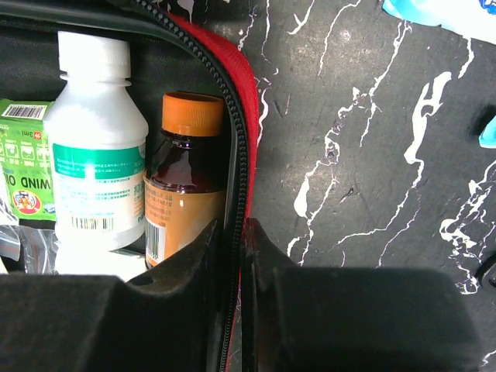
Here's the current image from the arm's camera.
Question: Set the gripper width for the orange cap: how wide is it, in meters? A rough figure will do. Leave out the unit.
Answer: 0.02

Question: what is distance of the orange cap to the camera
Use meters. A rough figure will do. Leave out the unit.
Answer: 0.13

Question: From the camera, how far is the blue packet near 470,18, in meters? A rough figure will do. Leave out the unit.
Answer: 0.15

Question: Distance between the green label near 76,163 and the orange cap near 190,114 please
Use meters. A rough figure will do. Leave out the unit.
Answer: 0.05

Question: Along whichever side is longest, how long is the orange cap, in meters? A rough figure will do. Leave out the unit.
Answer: 0.03

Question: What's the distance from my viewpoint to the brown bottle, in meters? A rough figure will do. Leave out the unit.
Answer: 0.14

